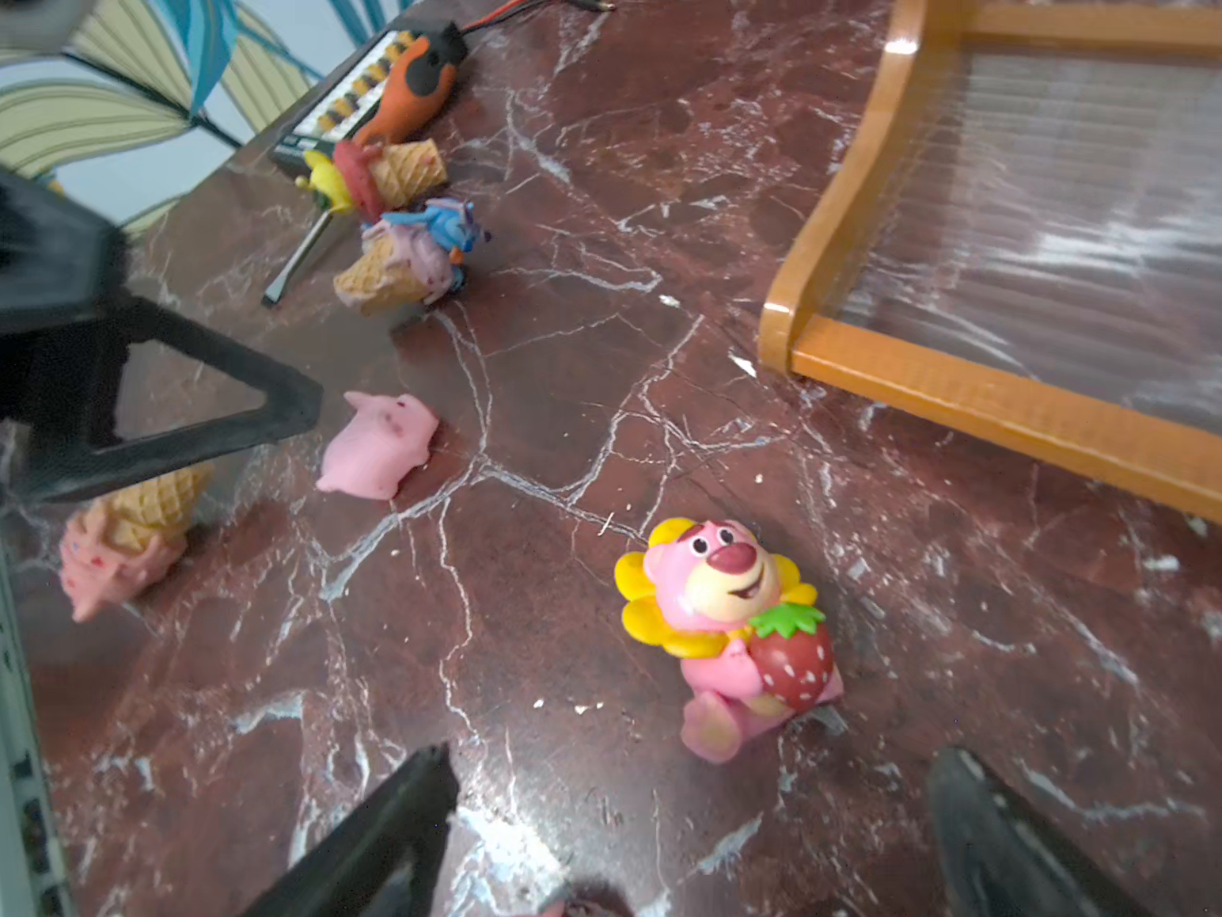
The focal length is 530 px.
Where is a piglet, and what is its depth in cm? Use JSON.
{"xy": [376, 450], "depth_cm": 21.4}
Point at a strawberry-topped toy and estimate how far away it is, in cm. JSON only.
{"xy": [719, 599], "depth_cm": 14.2}
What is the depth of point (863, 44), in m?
0.279
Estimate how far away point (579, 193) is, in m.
0.287
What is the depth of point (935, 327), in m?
0.196
